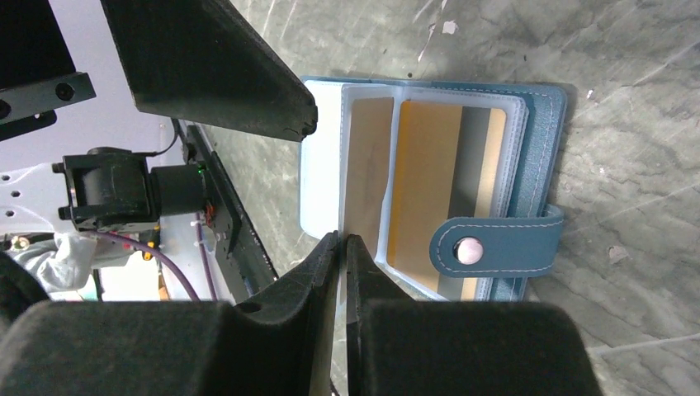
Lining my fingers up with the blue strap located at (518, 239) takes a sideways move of 0.06 metres right.
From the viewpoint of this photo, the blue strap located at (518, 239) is 0.12 metres away.
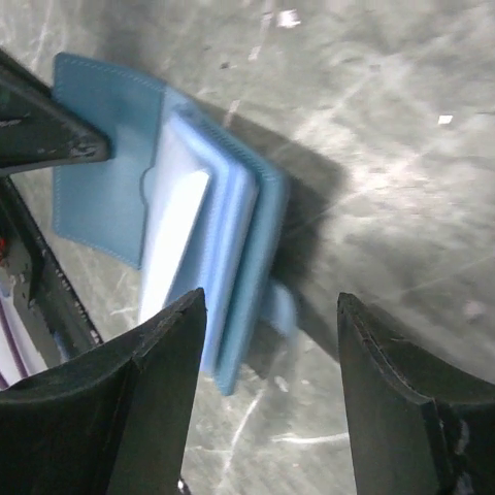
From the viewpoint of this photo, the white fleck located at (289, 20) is 0.15 metres away.
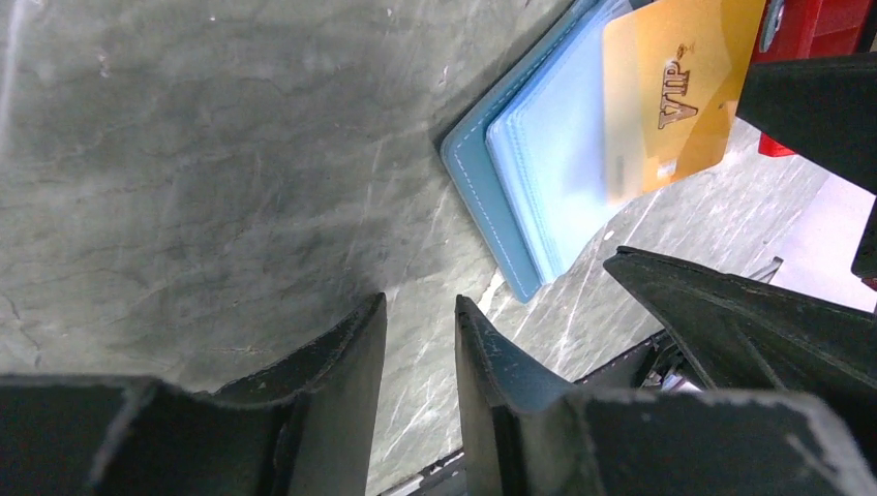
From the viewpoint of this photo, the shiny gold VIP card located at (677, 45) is 0.14 metres away.
